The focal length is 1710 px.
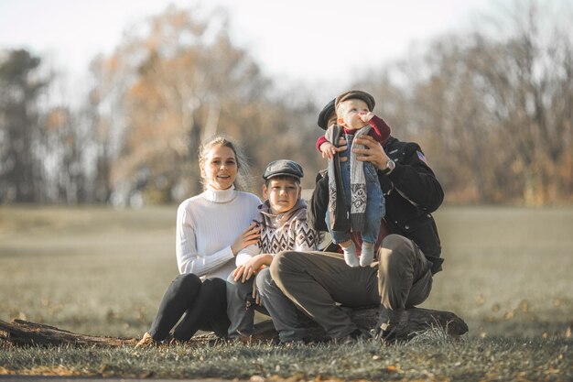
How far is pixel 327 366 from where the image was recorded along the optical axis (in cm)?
957

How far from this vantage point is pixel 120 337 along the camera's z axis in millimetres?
13320

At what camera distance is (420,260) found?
37.0ft

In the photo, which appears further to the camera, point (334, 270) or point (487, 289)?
point (487, 289)

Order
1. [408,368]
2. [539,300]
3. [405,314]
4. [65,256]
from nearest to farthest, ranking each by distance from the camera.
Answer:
[408,368], [405,314], [539,300], [65,256]

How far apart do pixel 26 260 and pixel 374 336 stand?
44.0 m

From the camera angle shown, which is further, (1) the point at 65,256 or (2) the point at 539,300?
(1) the point at 65,256

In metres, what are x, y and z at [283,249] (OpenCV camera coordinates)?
(-0.02, 0.42, 12.35)

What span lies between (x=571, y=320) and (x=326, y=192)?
1484 cm

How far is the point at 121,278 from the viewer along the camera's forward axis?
4081 centimetres

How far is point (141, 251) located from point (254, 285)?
49932 millimetres

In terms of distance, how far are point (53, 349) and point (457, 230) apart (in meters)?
56.9

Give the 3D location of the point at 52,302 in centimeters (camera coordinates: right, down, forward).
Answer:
(-407, 194, 2977)

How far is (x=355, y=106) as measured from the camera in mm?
10961

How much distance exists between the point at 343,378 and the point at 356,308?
2902mm

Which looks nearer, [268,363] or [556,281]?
[268,363]

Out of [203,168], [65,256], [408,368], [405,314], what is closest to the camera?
[408,368]

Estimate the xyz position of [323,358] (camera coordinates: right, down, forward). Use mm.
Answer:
(217, 982, 10023)

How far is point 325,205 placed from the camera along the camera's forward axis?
11.0 m

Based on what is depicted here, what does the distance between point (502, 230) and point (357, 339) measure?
54347 millimetres

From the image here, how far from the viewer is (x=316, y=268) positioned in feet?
38.0

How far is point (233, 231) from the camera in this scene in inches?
515

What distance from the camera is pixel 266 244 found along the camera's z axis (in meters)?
12.5
